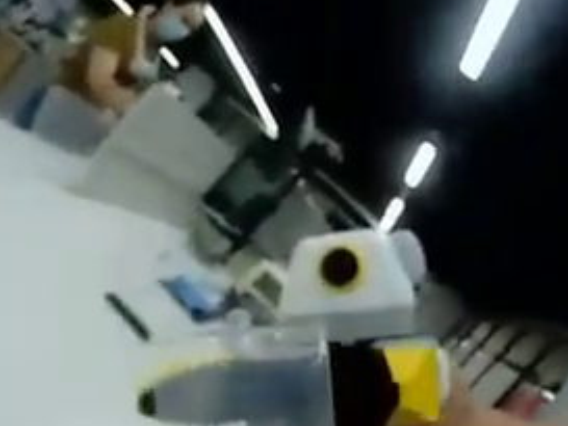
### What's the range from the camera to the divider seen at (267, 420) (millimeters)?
105 mm

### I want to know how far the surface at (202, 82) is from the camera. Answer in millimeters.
5245 mm

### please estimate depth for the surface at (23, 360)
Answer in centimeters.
41.6 cm

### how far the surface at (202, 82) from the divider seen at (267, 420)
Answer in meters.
5.494 m

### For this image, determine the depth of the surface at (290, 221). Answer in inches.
223.2 in

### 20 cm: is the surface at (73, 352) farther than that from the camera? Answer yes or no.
yes

